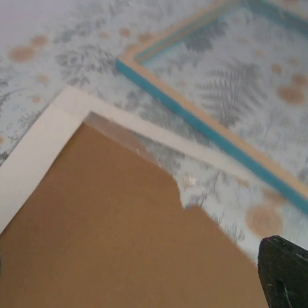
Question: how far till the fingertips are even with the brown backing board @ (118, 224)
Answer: Approximately 0.154 meters.

